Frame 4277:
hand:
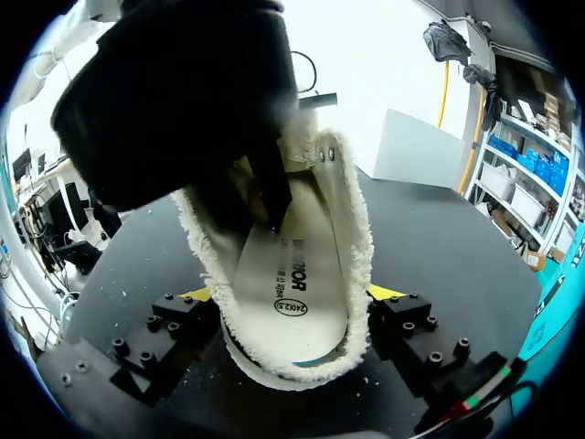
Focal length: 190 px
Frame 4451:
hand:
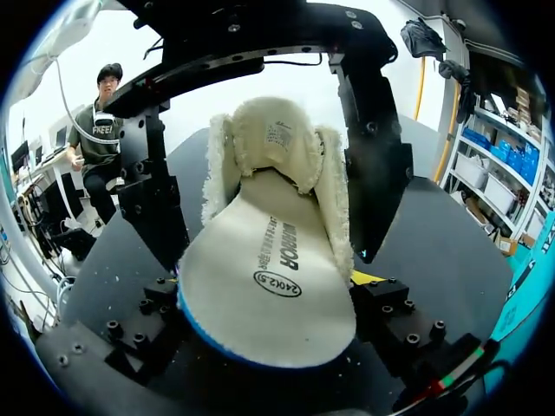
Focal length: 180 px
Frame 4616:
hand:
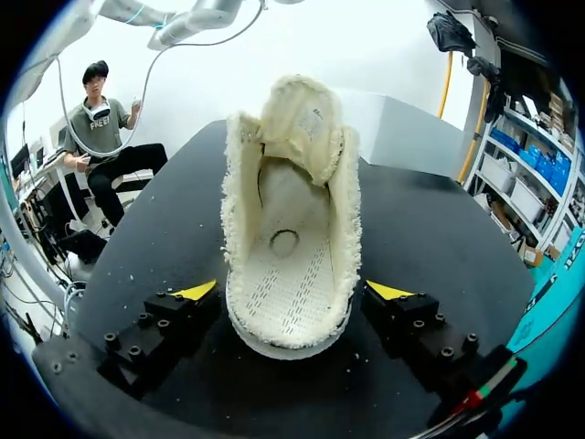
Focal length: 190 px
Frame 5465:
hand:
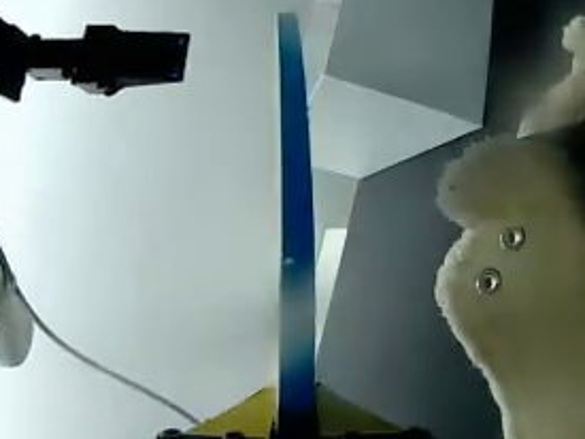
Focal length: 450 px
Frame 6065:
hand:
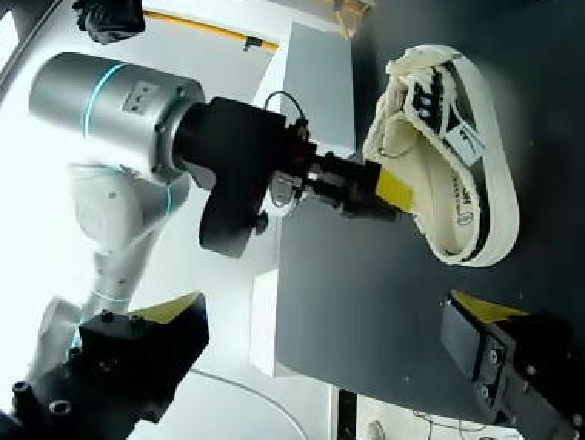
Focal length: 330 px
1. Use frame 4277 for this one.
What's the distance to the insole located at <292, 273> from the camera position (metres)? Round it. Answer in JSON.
{"answer_m": 0.11}
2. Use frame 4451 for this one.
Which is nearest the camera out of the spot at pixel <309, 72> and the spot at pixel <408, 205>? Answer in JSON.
{"answer": "spot at pixel <408, 205>"}
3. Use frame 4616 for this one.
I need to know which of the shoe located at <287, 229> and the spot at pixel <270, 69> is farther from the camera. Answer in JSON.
{"answer": "spot at pixel <270, 69>"}
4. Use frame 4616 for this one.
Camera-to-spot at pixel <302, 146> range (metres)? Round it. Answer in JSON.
{"answer_m": 0.18}
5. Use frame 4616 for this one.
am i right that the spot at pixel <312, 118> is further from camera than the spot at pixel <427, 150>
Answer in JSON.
{"answer": false}
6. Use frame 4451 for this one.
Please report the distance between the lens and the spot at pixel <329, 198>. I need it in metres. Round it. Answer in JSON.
{"answer_m": 0.10}
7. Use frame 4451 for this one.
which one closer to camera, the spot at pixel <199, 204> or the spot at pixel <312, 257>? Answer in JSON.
{"answer": "spot at pixel <312, 257>"}
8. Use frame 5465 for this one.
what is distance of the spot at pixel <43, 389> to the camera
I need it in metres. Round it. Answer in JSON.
{"answer_m": 1.49}
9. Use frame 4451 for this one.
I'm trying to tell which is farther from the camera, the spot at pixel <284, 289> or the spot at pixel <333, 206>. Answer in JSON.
{"answer": "spot at pixel <333, 206>"}
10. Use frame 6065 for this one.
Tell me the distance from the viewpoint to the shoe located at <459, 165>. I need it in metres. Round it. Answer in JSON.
{"answer_m": 0.22}
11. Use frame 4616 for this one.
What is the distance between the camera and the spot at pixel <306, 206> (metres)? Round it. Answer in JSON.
{"answer_m": 0.19}
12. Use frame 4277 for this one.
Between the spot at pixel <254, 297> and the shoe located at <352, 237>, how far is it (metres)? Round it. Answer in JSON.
{"answer_m": 0.06}
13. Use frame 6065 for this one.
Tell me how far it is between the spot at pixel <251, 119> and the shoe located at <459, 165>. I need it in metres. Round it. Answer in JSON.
{"answer_m": 0.16}
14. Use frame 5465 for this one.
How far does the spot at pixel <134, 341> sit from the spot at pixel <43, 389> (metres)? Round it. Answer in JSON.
{"answer_m": 0.46}
